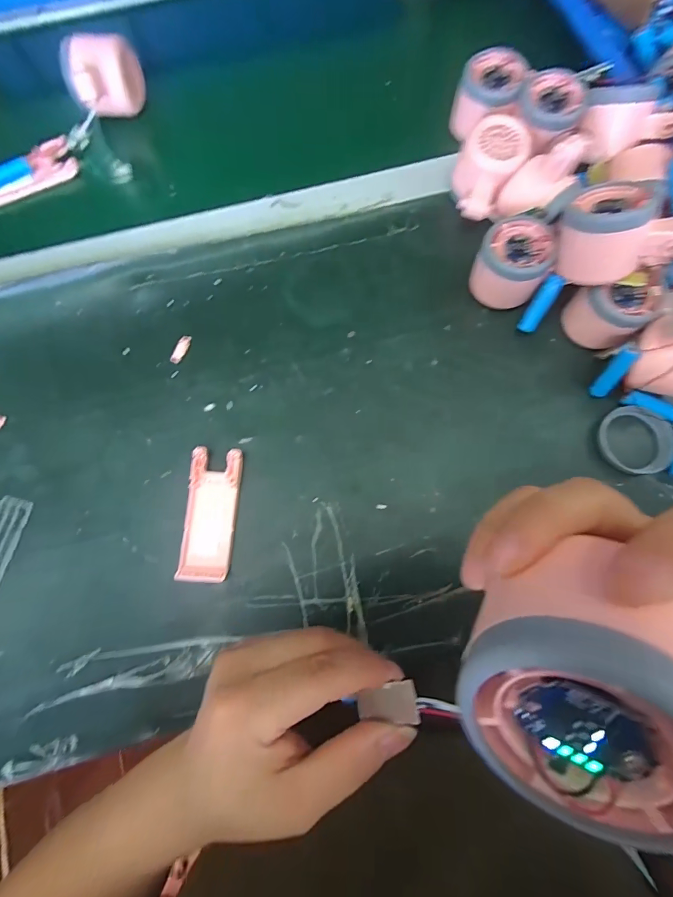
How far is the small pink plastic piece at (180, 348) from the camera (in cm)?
36.5
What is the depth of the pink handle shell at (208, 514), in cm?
32.9
